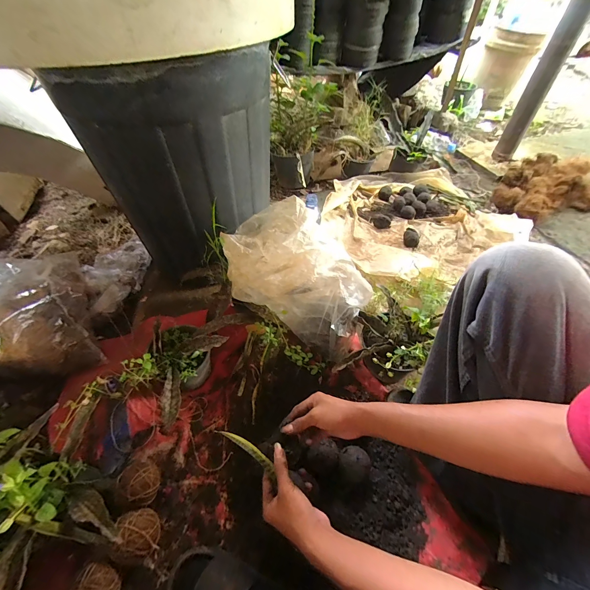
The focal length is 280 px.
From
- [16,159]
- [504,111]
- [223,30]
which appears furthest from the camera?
[504,111]

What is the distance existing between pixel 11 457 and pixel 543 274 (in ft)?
2.303

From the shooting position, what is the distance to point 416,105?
1711 millimetres

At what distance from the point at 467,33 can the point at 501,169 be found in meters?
0.703

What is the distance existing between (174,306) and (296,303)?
16.00 inches

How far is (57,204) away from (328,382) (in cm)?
129.4

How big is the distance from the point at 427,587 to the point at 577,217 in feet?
4.461

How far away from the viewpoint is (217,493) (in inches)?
20.67

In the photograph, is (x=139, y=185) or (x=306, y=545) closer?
(x=306, y=545)

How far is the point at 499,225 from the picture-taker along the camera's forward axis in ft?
3.379

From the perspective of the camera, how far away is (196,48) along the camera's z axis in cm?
37.3

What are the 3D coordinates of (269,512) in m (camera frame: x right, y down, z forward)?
(-0.034, 0.298, 0.388)

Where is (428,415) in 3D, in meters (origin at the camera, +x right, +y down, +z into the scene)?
(0.170, 0.154, 0.361)

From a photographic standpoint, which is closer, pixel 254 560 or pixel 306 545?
pixel 306 545

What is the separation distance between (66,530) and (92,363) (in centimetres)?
36.4

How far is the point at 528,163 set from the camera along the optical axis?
3.952 ft

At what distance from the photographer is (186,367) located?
58.7 centimetres

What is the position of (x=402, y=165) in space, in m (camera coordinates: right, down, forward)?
(0.487, -0.587, 1.280)

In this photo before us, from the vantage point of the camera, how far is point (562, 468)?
0.266m

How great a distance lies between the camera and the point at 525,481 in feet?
0.952

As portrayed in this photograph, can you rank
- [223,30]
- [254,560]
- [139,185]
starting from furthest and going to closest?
[139,185] → [254,560] → [223,30]

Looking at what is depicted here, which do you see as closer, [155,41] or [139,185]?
[155,41]

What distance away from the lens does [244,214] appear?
2.343ft
